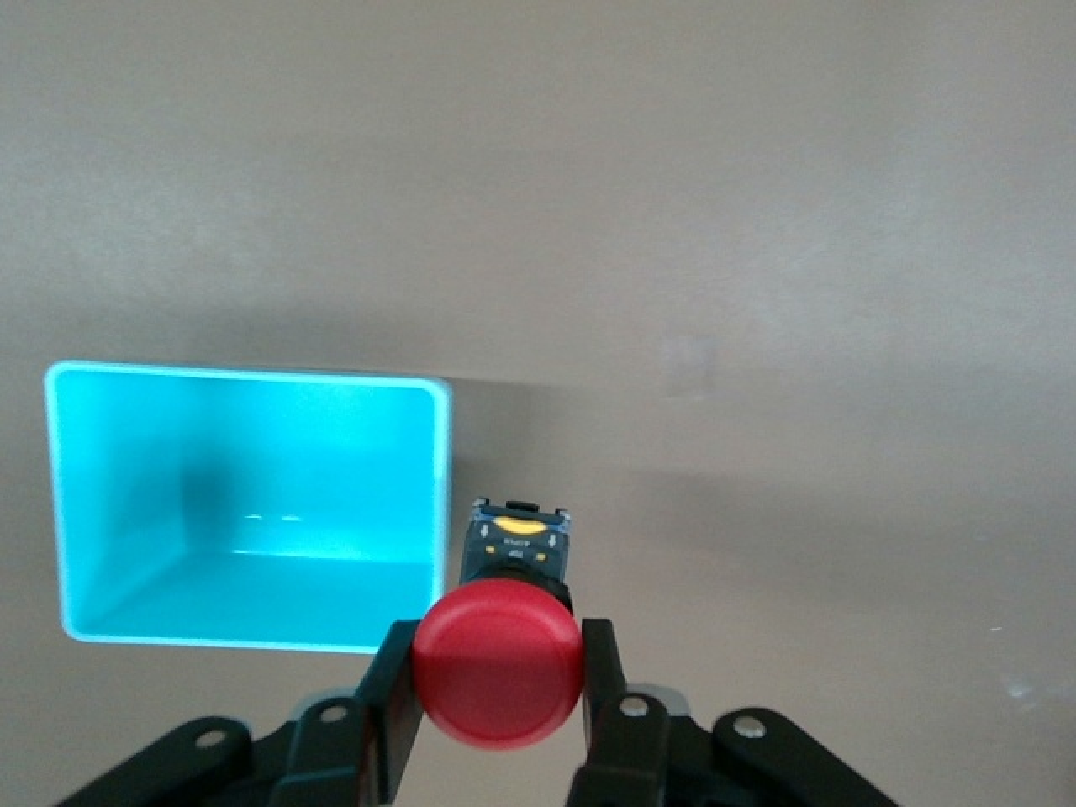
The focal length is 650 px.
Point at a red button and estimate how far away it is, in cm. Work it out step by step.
Position in the image: (498, 648)
Opposite edges: (412, 664), (580, 664)
Span in the image = 580 − 412 = 168 px
True span ≈ 3.7 cm
Depth = focal length × true span / span in the image = 650 × 3.7 / 168 = 14.3 cm
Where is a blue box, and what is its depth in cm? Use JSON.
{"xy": [244, 508], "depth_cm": 31.2}
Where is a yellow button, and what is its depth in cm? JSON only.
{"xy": [513, 525], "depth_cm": 17.7}
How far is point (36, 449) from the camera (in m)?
0.31
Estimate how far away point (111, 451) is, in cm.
26.2
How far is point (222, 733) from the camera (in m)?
0.11
